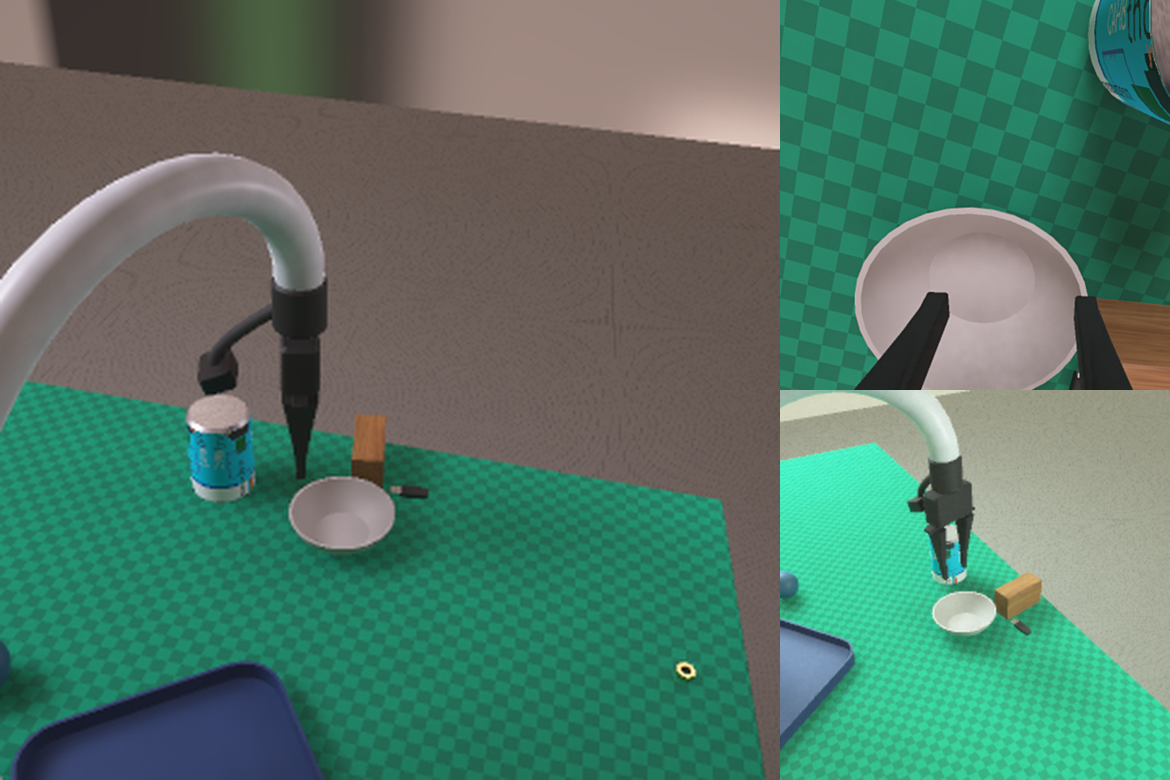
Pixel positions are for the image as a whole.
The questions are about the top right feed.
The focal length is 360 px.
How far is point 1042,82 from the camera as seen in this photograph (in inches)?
7.09

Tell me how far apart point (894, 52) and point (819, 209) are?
0.098 meters

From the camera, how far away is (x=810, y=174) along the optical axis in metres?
0.219

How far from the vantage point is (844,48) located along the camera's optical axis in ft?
0.629

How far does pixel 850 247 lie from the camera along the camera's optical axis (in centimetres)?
23.1

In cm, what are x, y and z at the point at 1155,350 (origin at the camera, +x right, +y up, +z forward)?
(9.5, -8.2, 17.6)

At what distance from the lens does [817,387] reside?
275 millimetres

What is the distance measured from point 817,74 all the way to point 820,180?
0.183 ft

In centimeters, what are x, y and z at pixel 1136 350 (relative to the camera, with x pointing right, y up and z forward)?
(8.3, -8.1, 17.6)

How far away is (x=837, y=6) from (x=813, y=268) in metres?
0.146

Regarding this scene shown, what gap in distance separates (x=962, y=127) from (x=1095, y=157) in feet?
0.241

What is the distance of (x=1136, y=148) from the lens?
18.3 centimetres

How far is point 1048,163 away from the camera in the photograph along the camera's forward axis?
7.63 inches

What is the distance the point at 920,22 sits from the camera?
18.1cm
